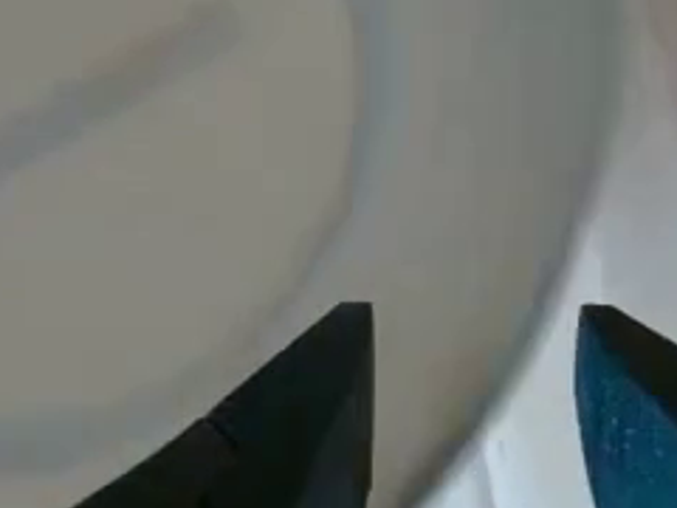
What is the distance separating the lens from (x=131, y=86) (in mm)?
170

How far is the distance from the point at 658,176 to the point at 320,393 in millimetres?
254

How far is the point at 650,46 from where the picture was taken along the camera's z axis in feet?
0.987

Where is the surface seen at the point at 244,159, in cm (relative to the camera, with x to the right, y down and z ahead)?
(-1.6, -1.7, 16.0)

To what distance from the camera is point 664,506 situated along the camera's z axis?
0.080 metres

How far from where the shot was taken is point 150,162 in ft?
0.578

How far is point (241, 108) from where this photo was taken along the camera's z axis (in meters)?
0.158

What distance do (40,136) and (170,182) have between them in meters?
0.031

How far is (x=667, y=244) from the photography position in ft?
1.006

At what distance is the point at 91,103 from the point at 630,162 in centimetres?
20.5

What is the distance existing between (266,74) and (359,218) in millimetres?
32

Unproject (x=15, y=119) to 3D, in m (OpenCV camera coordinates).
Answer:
(-0.064, -0.027, 0.184)

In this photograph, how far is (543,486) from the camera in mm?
374

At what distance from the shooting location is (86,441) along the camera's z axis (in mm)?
170

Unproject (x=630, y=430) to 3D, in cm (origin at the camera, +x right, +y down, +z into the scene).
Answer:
(2.8, 1.7, 8.6)

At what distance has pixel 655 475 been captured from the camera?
81mm
